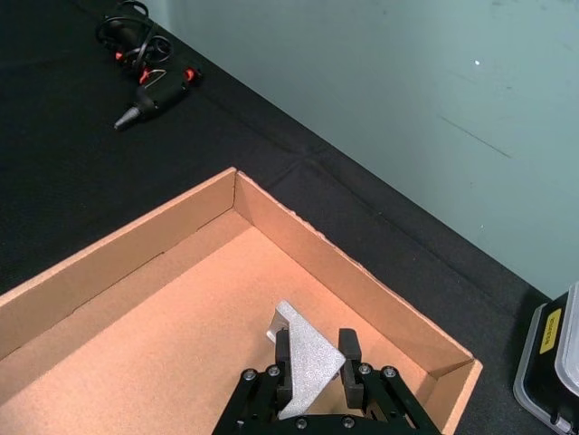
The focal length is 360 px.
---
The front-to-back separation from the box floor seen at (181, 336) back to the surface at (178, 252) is four centimetres.
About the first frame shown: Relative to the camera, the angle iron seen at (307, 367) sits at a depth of fourteen centimetres.
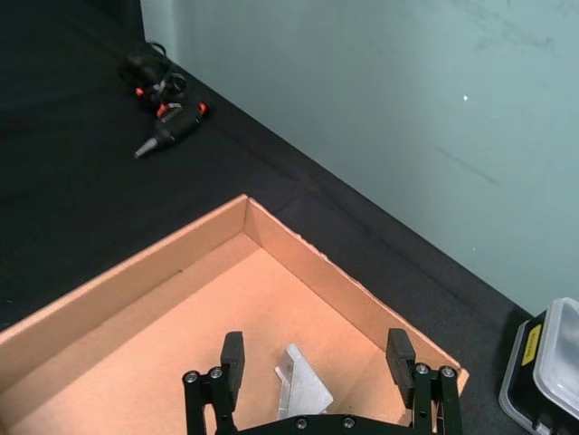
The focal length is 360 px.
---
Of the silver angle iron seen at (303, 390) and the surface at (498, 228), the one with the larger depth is the surface at (498, 228).
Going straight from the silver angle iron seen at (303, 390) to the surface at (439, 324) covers fifteen centimetres.
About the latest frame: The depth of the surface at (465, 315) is thirty centimetres.
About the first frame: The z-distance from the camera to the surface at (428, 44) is fifty centimetres.
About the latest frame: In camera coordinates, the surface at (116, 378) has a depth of twenty-one centimetres.
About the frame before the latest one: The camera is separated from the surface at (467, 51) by forty-seven centimetres.
